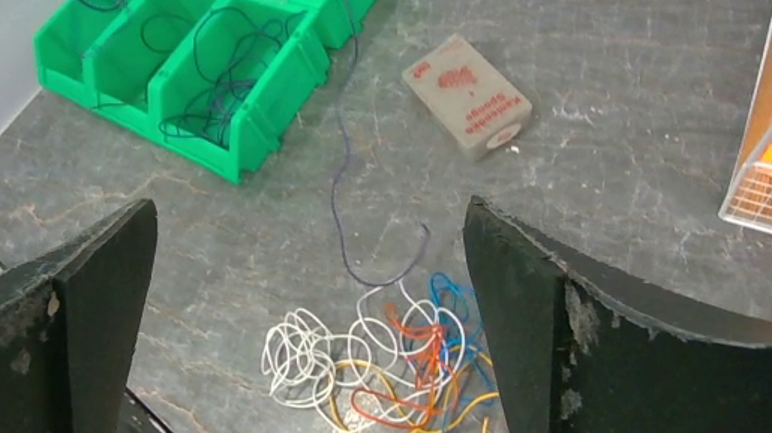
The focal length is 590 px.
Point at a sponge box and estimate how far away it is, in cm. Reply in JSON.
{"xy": [463, 90], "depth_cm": 52.2}
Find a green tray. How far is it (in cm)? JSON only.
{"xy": [180, 66], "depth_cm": 59.5}
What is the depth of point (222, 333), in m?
0.506
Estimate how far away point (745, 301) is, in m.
0.388
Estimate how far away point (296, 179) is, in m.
0.566
